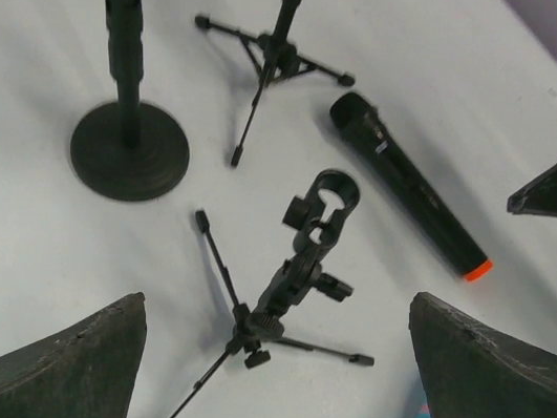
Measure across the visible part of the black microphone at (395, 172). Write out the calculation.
True span ≈ 23.8 cm
Edge pixels: (340, 99), (476, 279)
Span in pixels = √((476 - 340)² + (279 - 99)²) = 226 px
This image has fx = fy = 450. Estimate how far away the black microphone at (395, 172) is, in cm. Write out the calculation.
Distance from the camera = focal length · true span / span in pixels = 450 · 23.8 / 226 = 47.4 cm
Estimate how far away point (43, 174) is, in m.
0.410
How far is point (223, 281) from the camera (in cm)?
41.7
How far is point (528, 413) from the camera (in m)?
0.078
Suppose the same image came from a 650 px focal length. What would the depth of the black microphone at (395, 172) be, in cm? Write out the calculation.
Distance from the camera = focal length · true span / span in pixels = 650 · 23.8 / 226 = 68.5 cm
